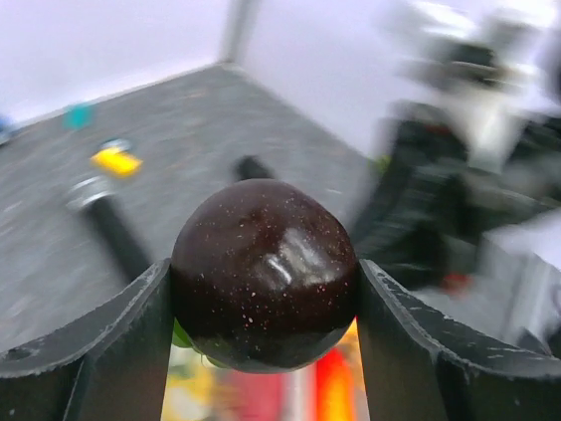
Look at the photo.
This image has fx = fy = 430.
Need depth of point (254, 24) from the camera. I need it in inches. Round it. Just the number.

35

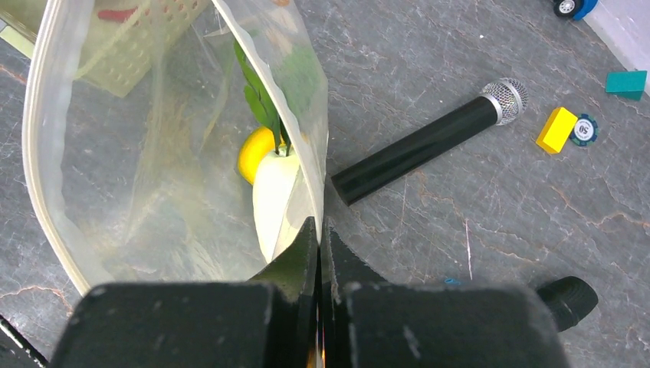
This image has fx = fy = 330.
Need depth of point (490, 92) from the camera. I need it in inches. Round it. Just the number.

14

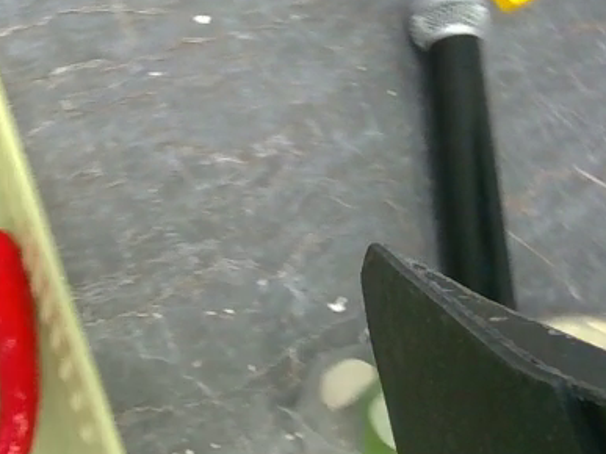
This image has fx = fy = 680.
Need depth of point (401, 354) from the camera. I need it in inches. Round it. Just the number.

5

